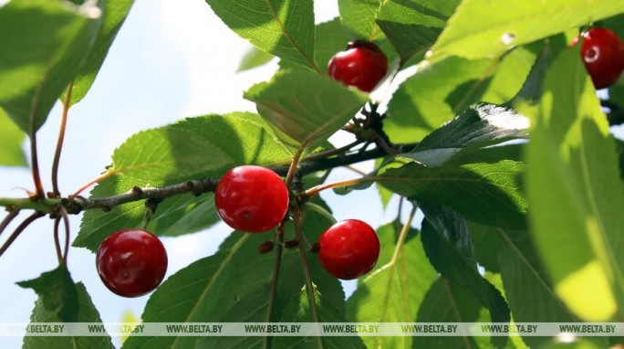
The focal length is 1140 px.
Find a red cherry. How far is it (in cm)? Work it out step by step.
Position in the image: (251, 198)
Endpoints: (214, 191), (287, 206)
Apparent span = √((287 − 214)² + (206 − 191)²) = 75 px
Actual span ≈ 2.0 cm
Distance = focal length × actual span / apparent span = 1140 × 2.0 / 75 = 30.4 cm
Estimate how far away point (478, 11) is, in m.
0.230
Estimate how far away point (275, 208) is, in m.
0.303
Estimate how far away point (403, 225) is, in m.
0.425
